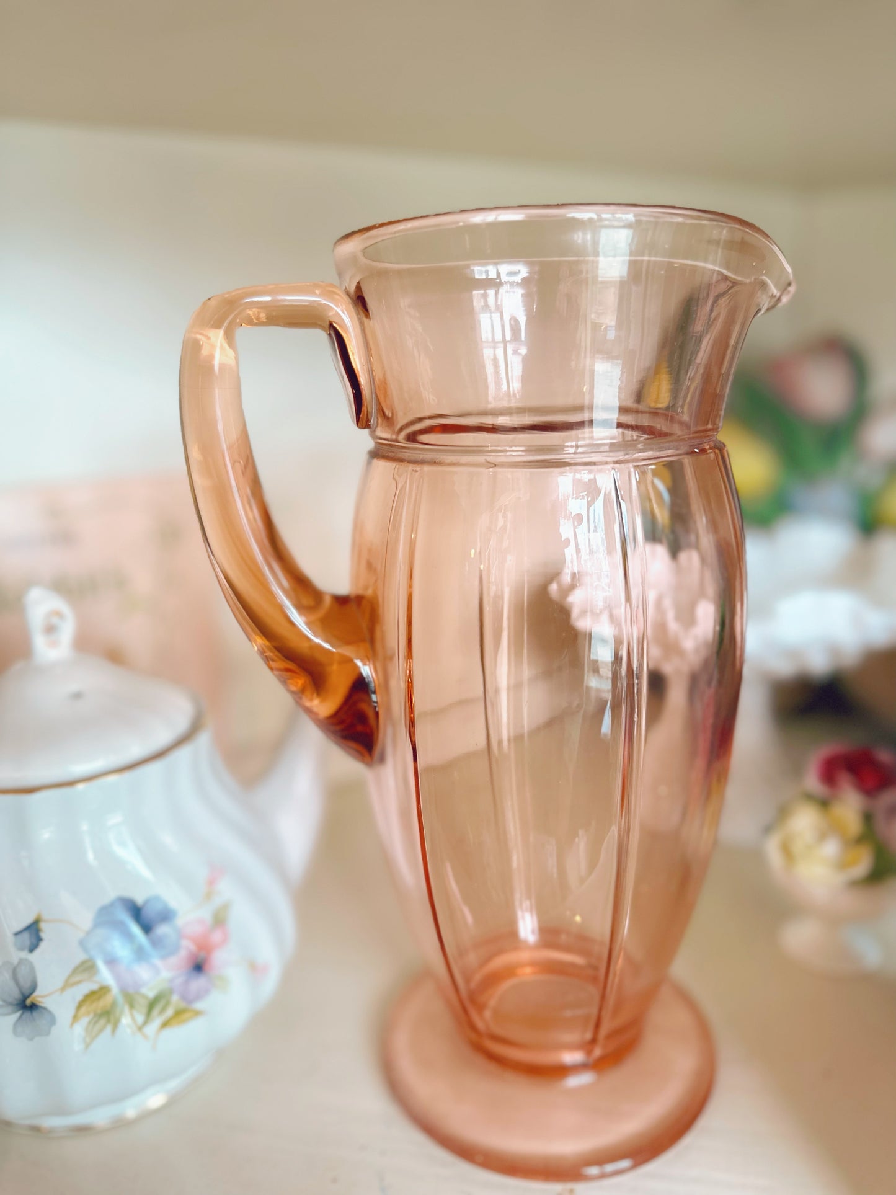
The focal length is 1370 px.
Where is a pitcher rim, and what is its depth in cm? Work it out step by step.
Pixel: (563, 211)
Endpoints: (337, 239), (778, 246)
Span in the image = sqrt((778 - 337)^2 + (246 - 239)^2) = 441 px
Real span: about 10.0 cm
Distance from the camera = focal length * real span / span in the image = 1370 * 10.0 / 441 = 31.1 cm
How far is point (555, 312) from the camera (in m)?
0.315
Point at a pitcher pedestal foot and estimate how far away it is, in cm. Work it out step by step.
Pixel: (550, 1104)
Endpoints: (390, 1083), (705, 1099)
Span in the image = sqrt((705 - 390)^2 + (1099 - 1083)^2) = 315 px
Real span: about 8.5 cm
Distance from the camera = focal length * real span / span in the image = 1370 * 8.5 / 315 = 37.0 cm
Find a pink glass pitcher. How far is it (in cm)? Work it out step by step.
Pixel: (519, 635)
Endpoints: (490, 212), (562, 1172)
Span in the image = sqrt((562 - 490)^2 + (1172 - 212)^2) = 963 px
Real span: about 24.1 cm
Distance from the camera = focal length * real span / span in the image = 1370 * 24.1 / 963 = 34.3 cm
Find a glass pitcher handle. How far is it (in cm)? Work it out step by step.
Pixel: (245, 519)
Endpoints: (234, 293), (349, 752)
Span in the image = sqrt((349 - 234)^2 + (752 - 293)^2) = 473 px
Real span: about 11.8 cm
Distance from the camera = focal length * real span / span in the image = 1370 * 11.8 / 473 = 34.2 cm
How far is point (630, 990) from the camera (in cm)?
37.1
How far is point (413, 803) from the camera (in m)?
0.355
